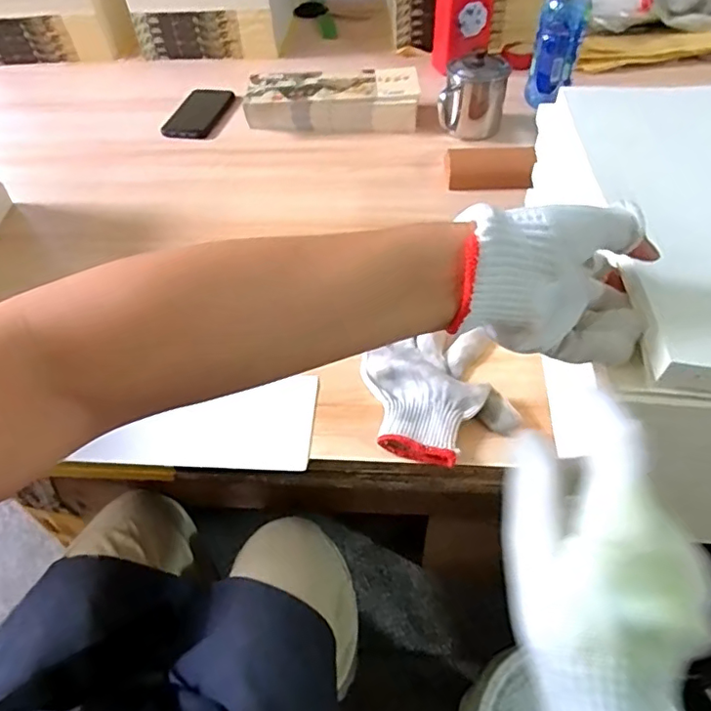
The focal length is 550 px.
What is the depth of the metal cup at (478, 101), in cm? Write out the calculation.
Edge pixels: (476, 52), (476, 140)
Actual size across the line of sight ≈ 13.0 cm
Apparent size = 140 - 52 = 88 px
Distance from the camera = focal length * actual size / apparent size = 550 * 13.0 / 88 = 81.2 cm
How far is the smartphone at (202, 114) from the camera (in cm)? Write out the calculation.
Edge pixels: (161, 134), (235, 94)
Actual size across the line of sight ≈ 13.7 cm
Apparent size = sqrt((235 - 161)^2 + (134 - 94)^2) = 84 px
Distance from the camera = focal length * actual size / apparent size = 550 * 13.7 / 84 = 89.7 cm
